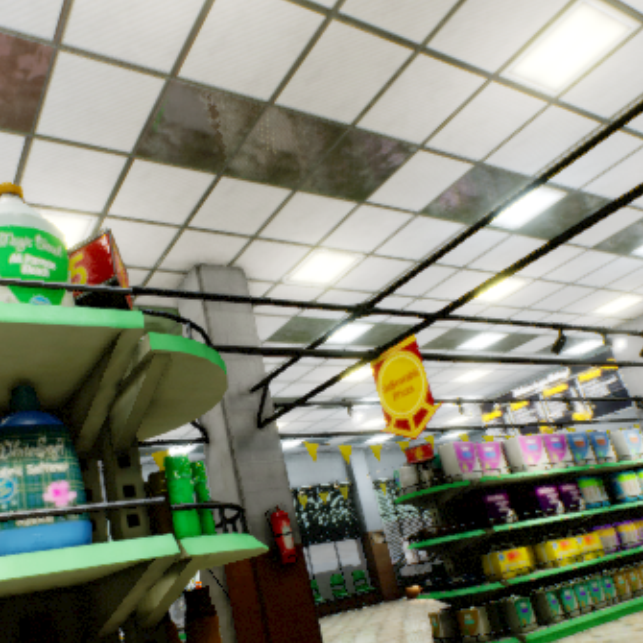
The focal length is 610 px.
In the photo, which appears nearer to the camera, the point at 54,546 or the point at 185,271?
the point at 54,546

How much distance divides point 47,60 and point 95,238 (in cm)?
296

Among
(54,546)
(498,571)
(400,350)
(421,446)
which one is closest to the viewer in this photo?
(54,546)

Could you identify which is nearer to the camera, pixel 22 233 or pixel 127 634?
pixel 22 233

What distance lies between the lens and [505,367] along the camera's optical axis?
49.9ft

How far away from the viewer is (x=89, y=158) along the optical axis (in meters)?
5.43

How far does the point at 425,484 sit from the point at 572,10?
494cm

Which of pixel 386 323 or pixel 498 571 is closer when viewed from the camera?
pixel 498 571

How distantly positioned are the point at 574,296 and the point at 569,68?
628 centimetres

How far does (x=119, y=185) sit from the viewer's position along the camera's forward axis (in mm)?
5840

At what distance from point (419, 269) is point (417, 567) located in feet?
58.6

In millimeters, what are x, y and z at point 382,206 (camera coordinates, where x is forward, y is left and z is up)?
(7404, -632, 1242)

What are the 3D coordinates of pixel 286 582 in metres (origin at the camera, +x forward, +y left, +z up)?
(6.17, 0.37, -2.77)

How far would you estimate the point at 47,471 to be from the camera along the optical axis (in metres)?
1.51

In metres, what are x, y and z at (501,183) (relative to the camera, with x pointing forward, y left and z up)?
(7.64, -1.96, 1.49)

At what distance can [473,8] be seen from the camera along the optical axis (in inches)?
207

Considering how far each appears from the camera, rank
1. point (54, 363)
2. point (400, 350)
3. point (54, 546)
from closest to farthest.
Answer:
point (54, 546)
point (54, 363)
point (400, 350)

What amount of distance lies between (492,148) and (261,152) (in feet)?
8.15

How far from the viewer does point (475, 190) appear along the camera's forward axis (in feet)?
25.0

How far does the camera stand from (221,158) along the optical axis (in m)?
5.92

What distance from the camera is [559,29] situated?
5.72 meters

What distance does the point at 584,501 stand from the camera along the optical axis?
8.58 m

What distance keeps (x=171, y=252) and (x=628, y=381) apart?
35.1 feet
